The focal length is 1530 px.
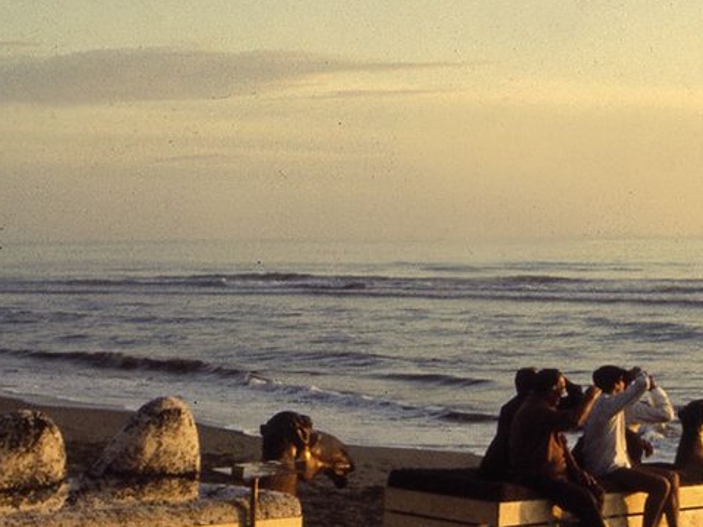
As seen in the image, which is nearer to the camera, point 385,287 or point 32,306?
point 32,306

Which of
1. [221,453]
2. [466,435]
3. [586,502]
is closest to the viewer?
[586,502]

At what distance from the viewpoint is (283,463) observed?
9.08 m

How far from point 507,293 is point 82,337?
24578 mm

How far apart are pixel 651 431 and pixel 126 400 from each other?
429 inches

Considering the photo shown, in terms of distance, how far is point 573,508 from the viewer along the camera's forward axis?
384 inches

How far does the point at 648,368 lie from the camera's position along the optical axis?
1393 inches

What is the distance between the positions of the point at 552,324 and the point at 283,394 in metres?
21.0

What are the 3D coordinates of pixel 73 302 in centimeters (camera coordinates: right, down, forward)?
(-1093, 155, 6166)

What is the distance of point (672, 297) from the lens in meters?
56.7

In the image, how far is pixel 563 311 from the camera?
53540 millimetres

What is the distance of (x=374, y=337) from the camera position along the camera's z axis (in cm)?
4266

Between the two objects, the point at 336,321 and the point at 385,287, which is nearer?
the point at 336,321

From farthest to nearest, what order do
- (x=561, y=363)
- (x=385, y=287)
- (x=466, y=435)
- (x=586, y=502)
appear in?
(x=385, y=287) → (x=561, y=363) → (x=466, y=435) → (x=586, y=502)

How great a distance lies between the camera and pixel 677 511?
416 inches

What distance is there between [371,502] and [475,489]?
16.6 ft

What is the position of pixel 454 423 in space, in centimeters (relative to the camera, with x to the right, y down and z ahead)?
(164, 255, 2422)

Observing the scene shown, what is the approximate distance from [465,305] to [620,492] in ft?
153

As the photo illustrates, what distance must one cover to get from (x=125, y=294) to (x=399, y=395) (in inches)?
1601

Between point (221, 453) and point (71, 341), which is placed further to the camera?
point (71, 341)

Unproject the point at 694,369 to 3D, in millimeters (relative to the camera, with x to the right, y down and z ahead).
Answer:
(7768, 2405, 34145)

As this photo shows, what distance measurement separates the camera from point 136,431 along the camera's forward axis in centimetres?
813

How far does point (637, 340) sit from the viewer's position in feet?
139
